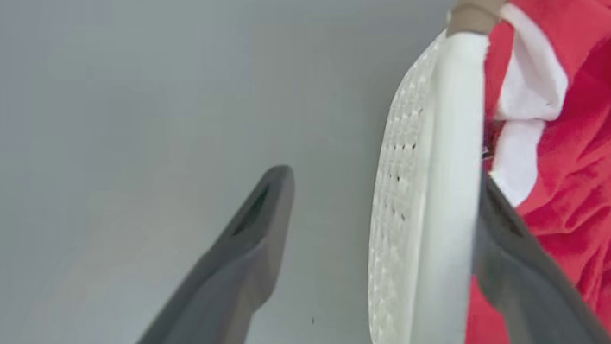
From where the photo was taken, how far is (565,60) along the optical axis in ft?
0.388

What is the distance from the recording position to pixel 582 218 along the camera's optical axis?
0.457 feet

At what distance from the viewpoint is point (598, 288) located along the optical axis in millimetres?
172

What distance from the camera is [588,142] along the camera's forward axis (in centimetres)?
13.7

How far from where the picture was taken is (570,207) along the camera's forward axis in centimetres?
13.7

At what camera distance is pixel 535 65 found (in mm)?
121

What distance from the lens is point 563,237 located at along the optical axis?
0.474 ft

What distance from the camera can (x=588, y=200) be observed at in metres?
0.141

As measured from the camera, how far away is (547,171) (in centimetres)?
13.0

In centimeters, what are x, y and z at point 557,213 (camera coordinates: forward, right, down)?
(13.7, 8.7, 1.5)
